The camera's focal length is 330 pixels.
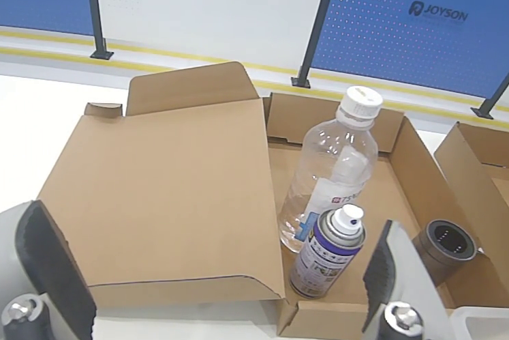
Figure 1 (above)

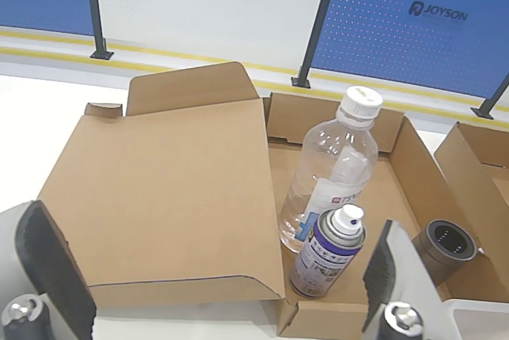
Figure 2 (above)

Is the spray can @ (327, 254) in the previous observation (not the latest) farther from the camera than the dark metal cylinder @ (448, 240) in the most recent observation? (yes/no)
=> no
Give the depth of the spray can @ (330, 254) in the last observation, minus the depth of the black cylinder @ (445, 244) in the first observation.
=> -50 millimeters
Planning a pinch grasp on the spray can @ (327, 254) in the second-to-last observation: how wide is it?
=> 41 millimeters
